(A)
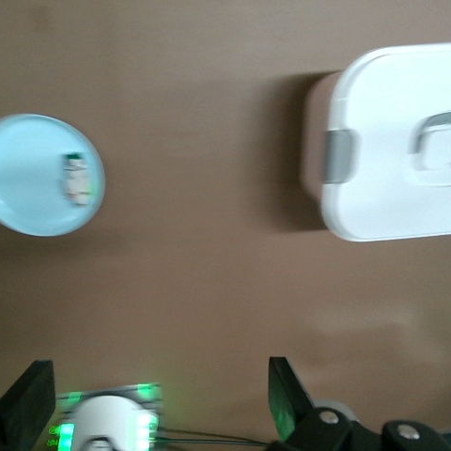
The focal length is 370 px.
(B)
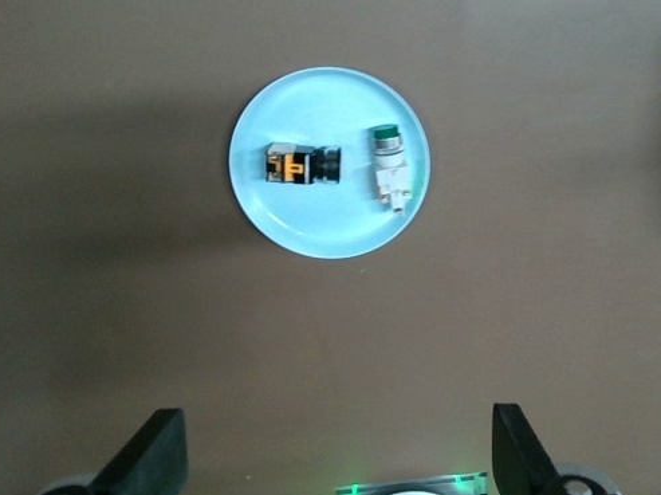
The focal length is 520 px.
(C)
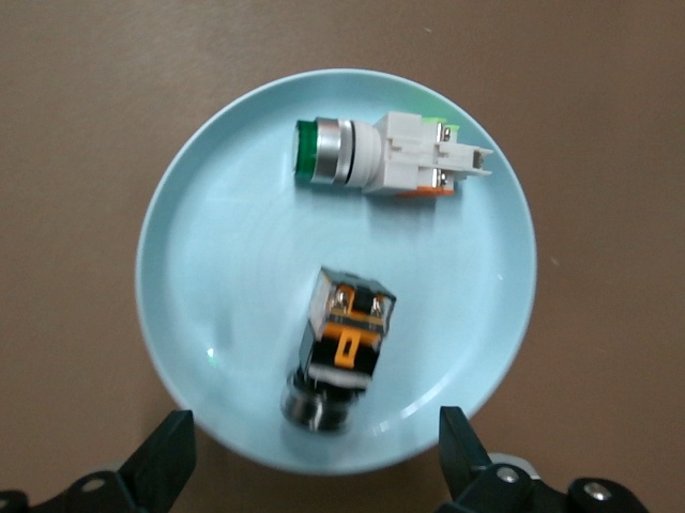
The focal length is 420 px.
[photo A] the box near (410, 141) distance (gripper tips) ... 0.433 metres
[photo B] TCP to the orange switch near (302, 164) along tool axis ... 0.307 metres
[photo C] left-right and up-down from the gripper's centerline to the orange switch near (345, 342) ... right: 0.010 metres, up: 0.028 metres
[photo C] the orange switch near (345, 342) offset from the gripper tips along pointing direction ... 0.009 metres
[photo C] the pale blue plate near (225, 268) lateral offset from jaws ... left: 0.045 metres
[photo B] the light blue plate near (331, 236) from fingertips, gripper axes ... left: 0.035 metres, up: 0.014 metres, forward: 0.360 metres
